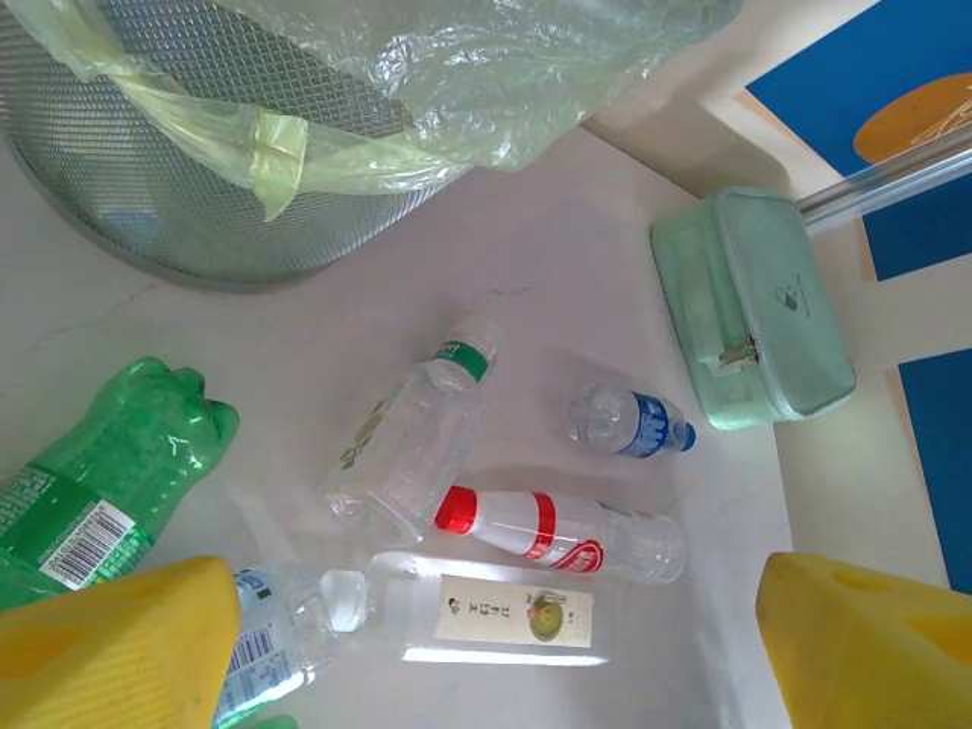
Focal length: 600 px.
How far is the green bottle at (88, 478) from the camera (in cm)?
24.9
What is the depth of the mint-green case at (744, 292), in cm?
61.0
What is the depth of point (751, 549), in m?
0.640
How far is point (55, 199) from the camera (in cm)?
30.3
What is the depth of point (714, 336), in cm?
61.0
